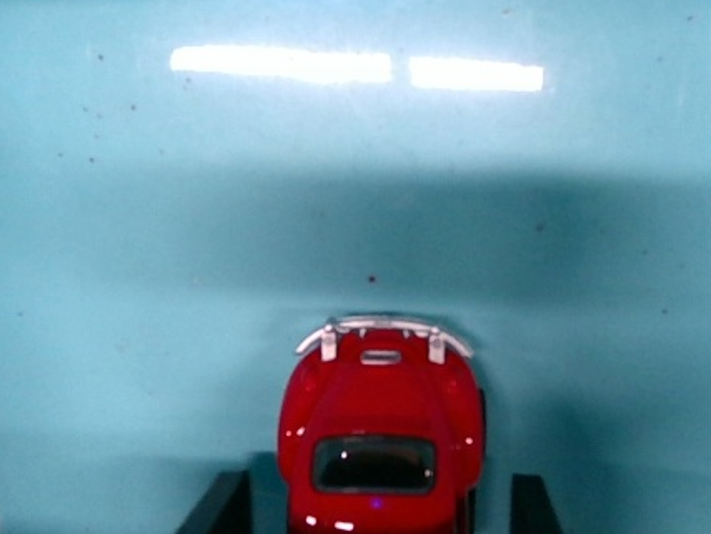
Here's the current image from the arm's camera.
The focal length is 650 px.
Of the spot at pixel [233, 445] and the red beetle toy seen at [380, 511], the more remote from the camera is the spot at pixel [233, 445].
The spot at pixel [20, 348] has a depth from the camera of 168 mm.
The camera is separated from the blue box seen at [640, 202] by 143 mm.
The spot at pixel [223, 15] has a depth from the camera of 147 mm.
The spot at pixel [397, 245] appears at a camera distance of 152 mm.
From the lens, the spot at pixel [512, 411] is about 156 mm away.
